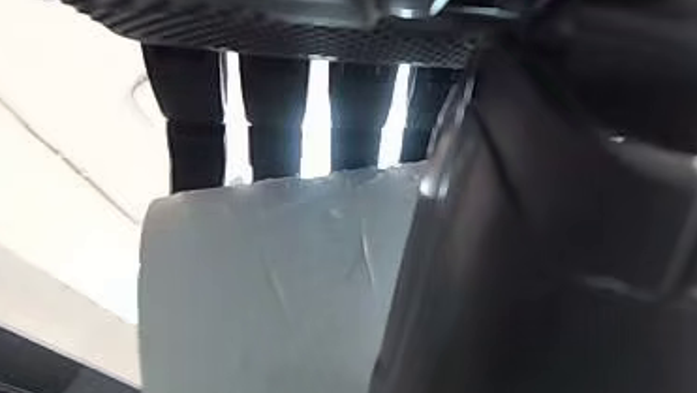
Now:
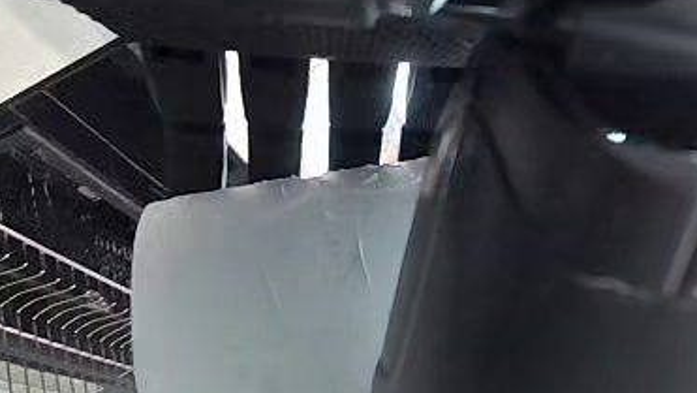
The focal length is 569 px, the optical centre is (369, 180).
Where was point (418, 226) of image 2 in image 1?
on the gripper
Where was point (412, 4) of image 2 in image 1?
on the gripper
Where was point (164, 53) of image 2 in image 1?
on the gripper
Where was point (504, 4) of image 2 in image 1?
on the gripper
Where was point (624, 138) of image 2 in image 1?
on the gripper
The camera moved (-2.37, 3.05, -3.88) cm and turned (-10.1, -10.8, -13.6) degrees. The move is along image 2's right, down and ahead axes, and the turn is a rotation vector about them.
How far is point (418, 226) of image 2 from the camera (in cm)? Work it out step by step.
Same point in image 1: it moves with the camera, so can't triangulate
Depth ≈ 7.0 cm
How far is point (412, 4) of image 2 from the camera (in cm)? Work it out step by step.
Same point in image 1: it moves with the camera, so can't triangulate
Depth ≈ 6.2 cm
